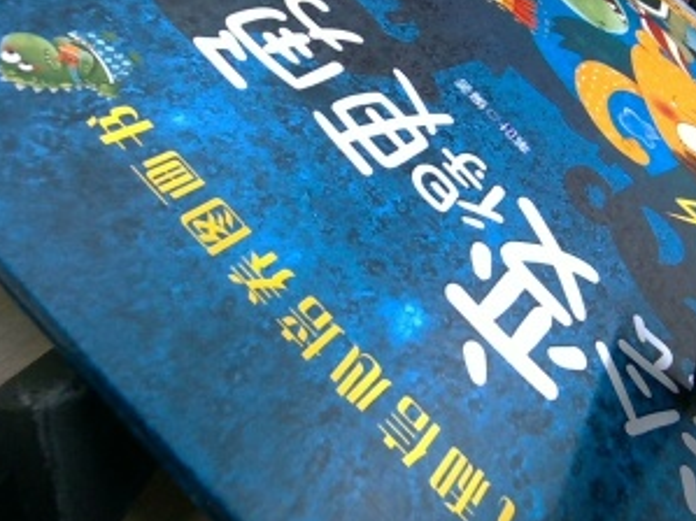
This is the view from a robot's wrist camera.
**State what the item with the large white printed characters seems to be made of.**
It seems to be made of paper or cardboard with a printed cover.

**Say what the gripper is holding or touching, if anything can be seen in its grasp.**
No gripper fingers are clearly visible, so I can't see it holding or touching anything.

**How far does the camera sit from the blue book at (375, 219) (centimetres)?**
8.7

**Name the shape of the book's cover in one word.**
Rectangular

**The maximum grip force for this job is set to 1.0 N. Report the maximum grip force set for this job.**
The maximum grip force is set to 1.0 N.

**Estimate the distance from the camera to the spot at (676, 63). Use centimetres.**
18.1

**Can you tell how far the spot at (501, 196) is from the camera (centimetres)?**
10.3

